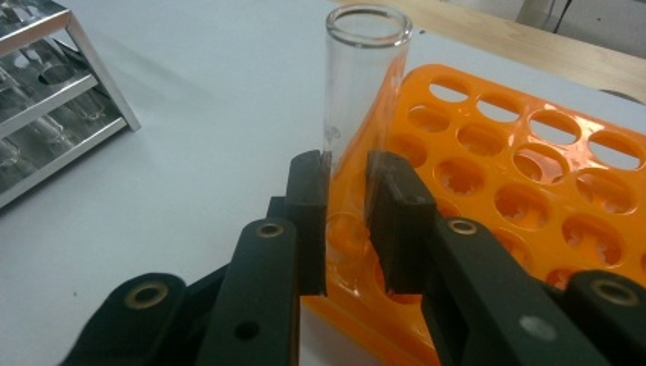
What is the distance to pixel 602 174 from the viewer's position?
0.12m

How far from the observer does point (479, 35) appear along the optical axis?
0.991 feet

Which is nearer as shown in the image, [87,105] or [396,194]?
[396,194]

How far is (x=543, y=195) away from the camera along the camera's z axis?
0.381ft

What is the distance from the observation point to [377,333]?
10.3cm

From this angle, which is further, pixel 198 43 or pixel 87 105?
pixel 198 43

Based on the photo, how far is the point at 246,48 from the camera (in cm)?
25.9

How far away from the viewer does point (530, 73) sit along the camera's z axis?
9.30 inches

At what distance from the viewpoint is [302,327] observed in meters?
0.14

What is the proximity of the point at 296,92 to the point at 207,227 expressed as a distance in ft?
0.36

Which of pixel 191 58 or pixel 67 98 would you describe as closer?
pixel 67 98

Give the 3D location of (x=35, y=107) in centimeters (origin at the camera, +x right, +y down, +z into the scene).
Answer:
(-13.8, -3.6, 15.8)

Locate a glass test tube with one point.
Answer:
[358,115]

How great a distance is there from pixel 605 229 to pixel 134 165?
218 mm

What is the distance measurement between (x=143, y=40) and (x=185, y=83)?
0.07 metres

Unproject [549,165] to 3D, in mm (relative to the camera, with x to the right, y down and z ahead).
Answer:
(86, -7, 125)

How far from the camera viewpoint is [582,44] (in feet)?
0.96
